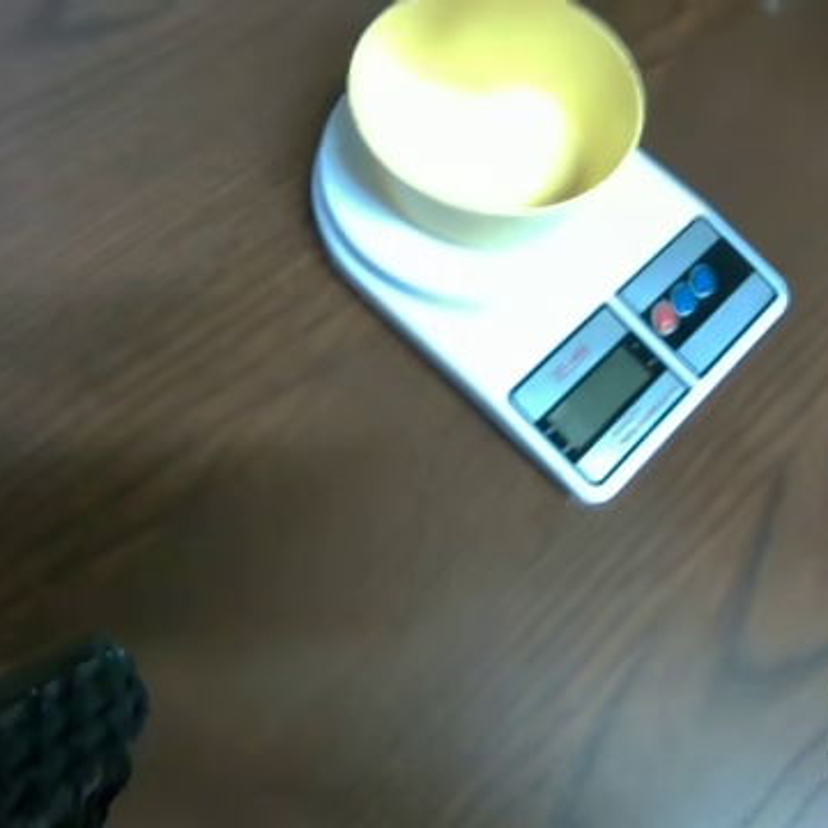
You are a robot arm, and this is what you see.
[INFO] the pale yellow bowl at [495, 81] offset from fingertips along pointing direction: 12.2 in.
[INFO] range to the white scale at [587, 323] from gripper tips: 10.1 in.
[INFO] the pale yellow bowl vertical displacement from gripper boresight, wrist camera: 2.3 in up.
